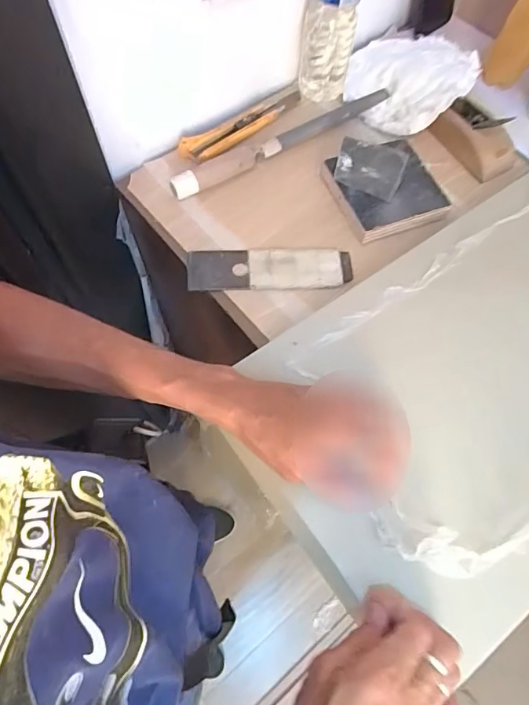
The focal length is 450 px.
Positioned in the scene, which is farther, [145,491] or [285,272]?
[285,272]

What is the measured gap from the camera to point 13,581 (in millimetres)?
206

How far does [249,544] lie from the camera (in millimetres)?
1318

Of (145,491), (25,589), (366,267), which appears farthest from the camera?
(366,267)

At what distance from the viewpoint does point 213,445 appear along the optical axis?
4.540 ft

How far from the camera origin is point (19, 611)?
212 mm

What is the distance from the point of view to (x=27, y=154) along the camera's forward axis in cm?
46.6

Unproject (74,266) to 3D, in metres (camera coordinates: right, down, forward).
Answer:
(-0.269, -0.122, 0.646)

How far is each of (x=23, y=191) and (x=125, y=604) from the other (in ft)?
1.465

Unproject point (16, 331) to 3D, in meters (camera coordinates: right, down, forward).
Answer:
(-0.187, -0.016, 0.343)

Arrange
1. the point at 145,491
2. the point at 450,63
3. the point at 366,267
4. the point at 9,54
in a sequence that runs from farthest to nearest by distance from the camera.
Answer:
the point at 450,63, the point at 366,267, the point at 9,54, the point at 145,491

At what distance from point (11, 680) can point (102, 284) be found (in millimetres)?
563

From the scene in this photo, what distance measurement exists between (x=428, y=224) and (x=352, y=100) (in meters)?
0.233

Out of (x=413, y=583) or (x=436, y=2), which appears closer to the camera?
(x=413, y=583)

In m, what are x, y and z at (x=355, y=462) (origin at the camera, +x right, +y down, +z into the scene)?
(0.072, 0.086, 0.356)

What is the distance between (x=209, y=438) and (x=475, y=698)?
98.1 centimetres

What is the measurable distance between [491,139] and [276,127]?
0.277 metres

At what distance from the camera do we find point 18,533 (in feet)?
0.696

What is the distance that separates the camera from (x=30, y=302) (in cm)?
36.0

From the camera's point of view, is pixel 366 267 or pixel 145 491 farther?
pixel 366 267

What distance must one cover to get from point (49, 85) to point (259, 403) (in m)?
0.341

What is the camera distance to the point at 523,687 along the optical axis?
1165 mm

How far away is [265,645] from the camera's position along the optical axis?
1.204 meters
